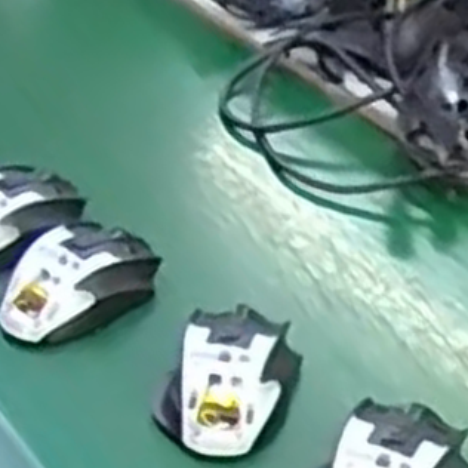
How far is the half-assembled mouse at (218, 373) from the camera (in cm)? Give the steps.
Edges: (255, 310), (201, 458)
Physical span ≈ 9.3 cm
Apparent span = √((255 − 201)² + (458 − 310)²) = 158 px
Focal length ≈ 1180 px
Depth = focal length × physical span ÷ apparent span = 1180 × 9.3 ÷ 158 = 69.5 cm
